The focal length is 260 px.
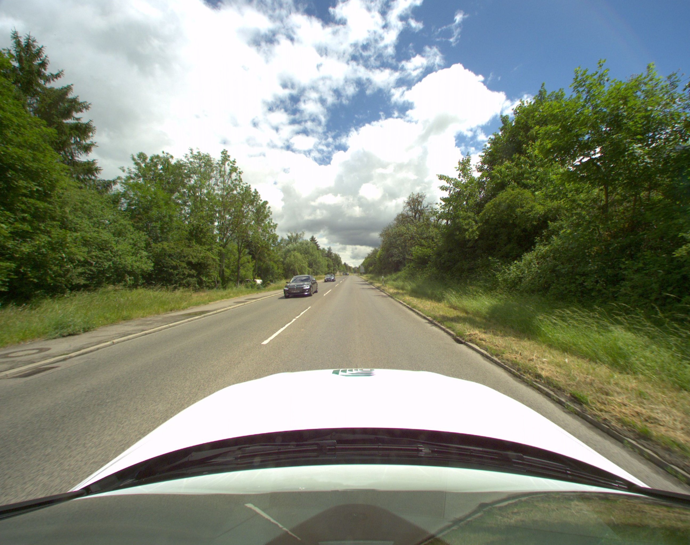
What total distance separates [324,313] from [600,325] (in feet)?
25.2

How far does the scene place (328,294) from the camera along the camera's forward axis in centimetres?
1819

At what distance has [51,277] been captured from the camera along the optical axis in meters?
9.85

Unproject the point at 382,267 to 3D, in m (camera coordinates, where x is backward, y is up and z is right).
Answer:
(-52.01, 0.73, 6.51)

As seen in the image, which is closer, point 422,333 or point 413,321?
point 422,333

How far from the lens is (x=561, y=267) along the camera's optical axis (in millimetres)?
8838

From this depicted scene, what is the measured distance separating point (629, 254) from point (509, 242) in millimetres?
5792

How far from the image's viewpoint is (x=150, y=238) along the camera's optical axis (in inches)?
683

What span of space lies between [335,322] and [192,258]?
16279mm

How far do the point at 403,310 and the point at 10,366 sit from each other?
33.0ft

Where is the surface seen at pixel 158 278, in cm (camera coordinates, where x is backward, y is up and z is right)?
(-1827, -55, -1354)

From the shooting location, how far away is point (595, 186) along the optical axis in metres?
7.52

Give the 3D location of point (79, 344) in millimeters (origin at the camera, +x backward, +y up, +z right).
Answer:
(-6575, -1851, -6880)

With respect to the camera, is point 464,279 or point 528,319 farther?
point 464,279

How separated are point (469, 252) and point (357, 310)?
9.14m

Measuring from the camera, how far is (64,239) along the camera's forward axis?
944 centimetres

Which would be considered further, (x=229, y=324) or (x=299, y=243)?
(x=299, y=243)

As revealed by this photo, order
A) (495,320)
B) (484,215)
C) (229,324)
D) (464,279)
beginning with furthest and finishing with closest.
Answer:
(464,279) → (484,215) → (229,324) → (495,320)

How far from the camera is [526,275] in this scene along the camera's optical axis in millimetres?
9603

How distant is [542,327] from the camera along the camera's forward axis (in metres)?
5.81

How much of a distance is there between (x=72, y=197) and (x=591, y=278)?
1881 centimetres

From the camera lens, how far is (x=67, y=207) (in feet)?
35.8

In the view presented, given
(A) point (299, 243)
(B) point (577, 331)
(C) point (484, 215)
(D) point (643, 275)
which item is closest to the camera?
(B) point (577, 331)
